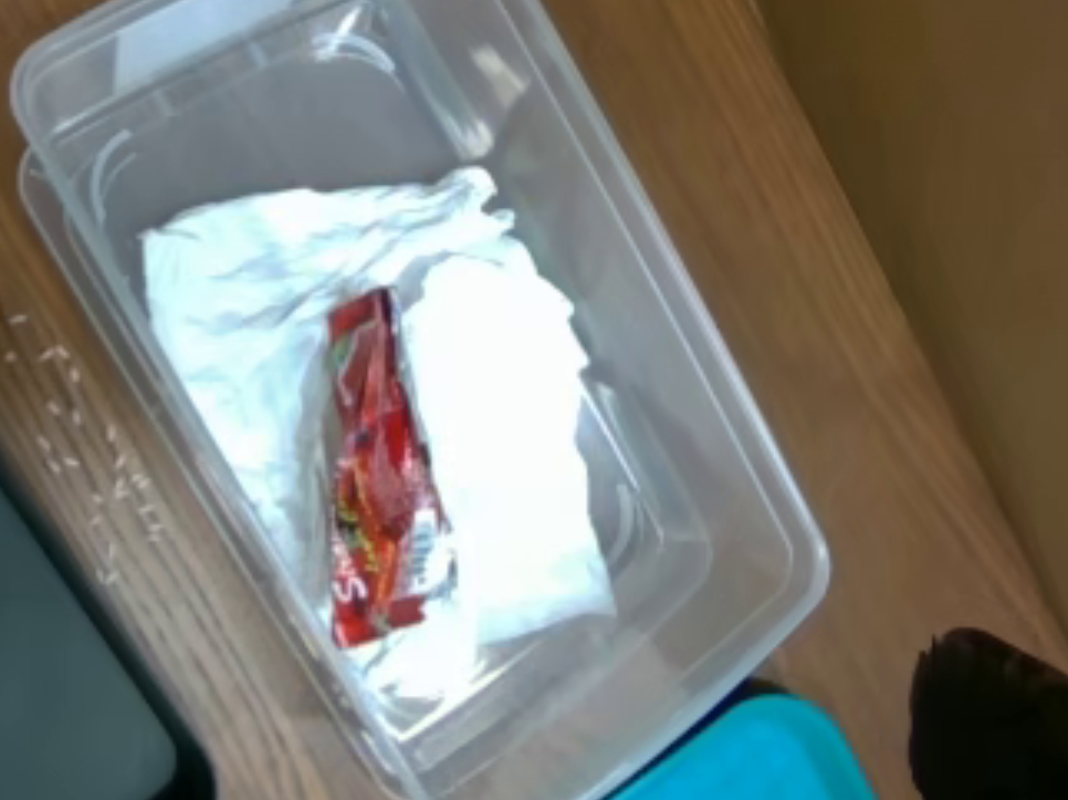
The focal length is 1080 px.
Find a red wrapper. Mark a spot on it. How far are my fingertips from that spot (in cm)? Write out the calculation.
Where the fingertips would meet: at (396, 674), depth ≈ 9.5 cm
Red wrapper: at (389, 536), depth ≈ 41.2 cm
Forward = object depth − fingertip depth = 41.2 − 9.5 = 31.7 cm
Right of the fingertips ≈ -0.6 cm
Down from the fingertips ≈ 5.9 cm
Distance = √(forward² + right² + down²) = √(31.7² + (-0.6)² + 5.9²) = 32.2 cm
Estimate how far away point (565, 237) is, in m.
0.467
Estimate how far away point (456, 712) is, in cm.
46.6
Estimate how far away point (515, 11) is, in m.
0.399
